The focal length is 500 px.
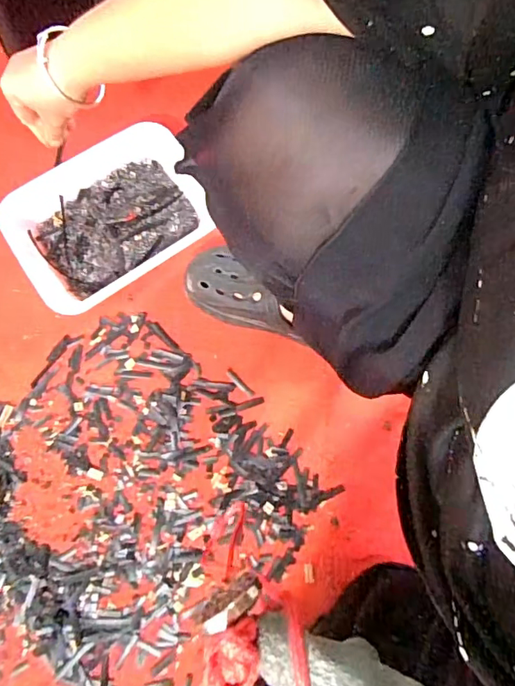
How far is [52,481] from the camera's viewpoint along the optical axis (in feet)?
2.318

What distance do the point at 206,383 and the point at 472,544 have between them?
48.1 cm

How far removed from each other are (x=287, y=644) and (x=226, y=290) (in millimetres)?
537

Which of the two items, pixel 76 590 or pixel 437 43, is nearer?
pixel 437 43

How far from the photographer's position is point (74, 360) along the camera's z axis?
73.2cm

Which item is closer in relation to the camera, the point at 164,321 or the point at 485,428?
the point at 485,428

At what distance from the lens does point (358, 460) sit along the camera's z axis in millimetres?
763

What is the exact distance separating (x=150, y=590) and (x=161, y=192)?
0.566 m

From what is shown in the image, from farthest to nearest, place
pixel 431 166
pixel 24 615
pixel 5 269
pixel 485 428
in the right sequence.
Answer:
pixel 5 269
pixel 24 615
pixel 431 166
pixel 485 428

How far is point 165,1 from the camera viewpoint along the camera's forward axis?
301 millimetres

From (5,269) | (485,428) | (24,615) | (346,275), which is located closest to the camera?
(485,428)

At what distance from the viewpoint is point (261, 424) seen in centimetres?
75.5

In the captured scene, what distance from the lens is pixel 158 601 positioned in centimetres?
69.8

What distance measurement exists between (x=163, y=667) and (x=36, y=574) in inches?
7.73

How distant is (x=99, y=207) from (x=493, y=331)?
0.665 m

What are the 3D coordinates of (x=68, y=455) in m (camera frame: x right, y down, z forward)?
(-0.263, 0.151, 0.712)

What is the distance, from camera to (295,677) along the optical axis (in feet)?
0.678

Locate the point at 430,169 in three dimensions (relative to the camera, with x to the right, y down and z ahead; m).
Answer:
(0.098, -0.100, 0.279)

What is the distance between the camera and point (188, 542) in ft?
2.342

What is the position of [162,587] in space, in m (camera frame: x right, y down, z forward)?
(-0.126, 0.309, 0.701)

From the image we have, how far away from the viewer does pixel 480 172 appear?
270 mm

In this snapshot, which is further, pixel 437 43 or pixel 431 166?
pixel 431 166

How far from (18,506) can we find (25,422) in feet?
0.355
